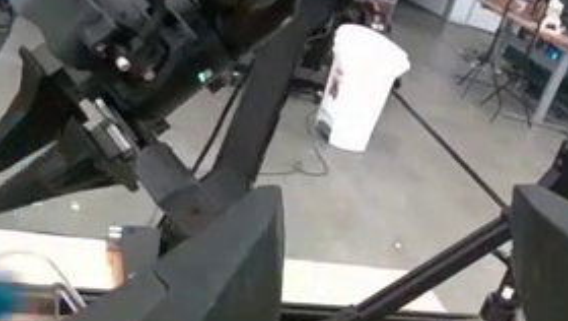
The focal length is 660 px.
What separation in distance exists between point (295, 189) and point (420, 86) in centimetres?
246.1

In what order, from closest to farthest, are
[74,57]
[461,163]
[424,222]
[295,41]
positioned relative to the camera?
[74,57] → [295,41] → [424,222] → [461,163]

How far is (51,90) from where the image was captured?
0.371 m

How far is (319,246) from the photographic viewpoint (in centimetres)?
274.5

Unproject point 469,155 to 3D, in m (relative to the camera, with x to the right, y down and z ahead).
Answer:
(1.210, -0.033, 4.188)

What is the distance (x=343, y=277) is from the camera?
0.874 meters

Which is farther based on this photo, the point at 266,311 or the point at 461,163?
the point at 461,163

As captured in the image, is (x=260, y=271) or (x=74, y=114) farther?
(x=74, y=114)

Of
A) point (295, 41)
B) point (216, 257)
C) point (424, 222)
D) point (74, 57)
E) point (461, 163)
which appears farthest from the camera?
point (461, 163)

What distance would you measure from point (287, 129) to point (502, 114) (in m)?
2.240

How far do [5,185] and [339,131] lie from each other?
3354mm

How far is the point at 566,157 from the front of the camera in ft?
2.246

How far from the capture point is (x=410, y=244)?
2995mm

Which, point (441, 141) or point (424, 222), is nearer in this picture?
point (424, 222)

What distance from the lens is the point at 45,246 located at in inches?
29.27

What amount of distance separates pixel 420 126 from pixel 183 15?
146.90 inches

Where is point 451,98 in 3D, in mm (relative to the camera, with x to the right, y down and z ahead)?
(1361, -501, 5203)

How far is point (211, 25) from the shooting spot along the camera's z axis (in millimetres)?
368

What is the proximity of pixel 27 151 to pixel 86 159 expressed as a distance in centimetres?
4.8

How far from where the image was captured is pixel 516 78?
535.4 centimetres

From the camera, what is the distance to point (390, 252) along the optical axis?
112.70 inches

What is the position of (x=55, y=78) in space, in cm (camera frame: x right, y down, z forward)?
(-12.2, -4.5, 36.2)

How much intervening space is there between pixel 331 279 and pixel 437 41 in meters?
5.029
